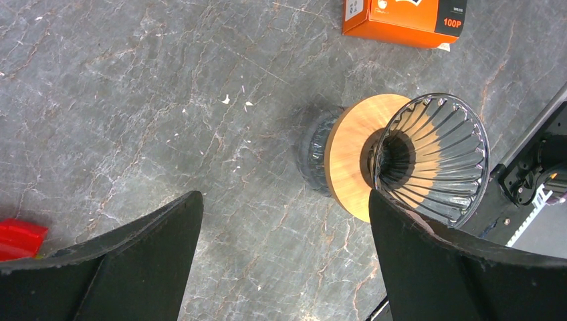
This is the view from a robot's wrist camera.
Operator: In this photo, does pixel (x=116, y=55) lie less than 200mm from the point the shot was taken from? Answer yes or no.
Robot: no
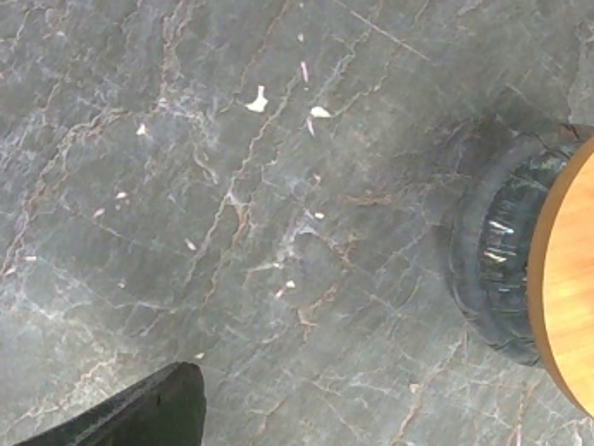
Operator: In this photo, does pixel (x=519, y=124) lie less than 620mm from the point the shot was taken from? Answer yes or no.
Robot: yes
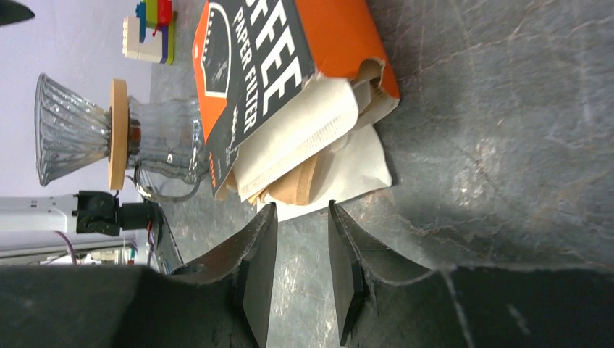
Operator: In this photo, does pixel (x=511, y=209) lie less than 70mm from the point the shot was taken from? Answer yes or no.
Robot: no
